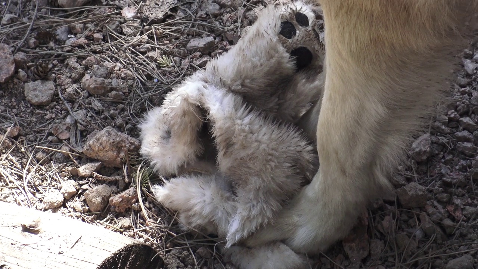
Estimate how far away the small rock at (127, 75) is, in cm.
259.0
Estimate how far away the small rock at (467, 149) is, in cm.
204.7
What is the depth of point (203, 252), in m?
1.94
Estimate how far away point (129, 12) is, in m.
2.86
